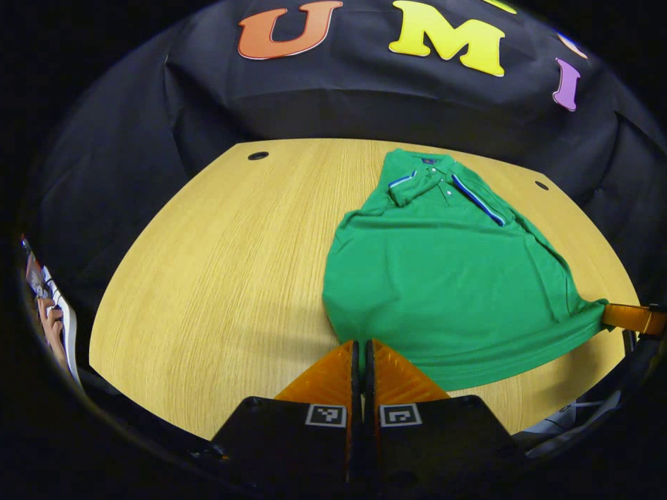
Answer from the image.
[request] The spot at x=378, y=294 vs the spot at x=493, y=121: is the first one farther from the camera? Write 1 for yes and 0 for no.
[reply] 0
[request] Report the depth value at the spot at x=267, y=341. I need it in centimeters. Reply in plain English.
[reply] 19.1 cm.
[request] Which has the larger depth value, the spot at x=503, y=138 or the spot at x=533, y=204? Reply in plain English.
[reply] The spot at x=503, y=138 is the farther one.
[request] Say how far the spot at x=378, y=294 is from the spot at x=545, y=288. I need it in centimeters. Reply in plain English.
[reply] approx 22.7 cm
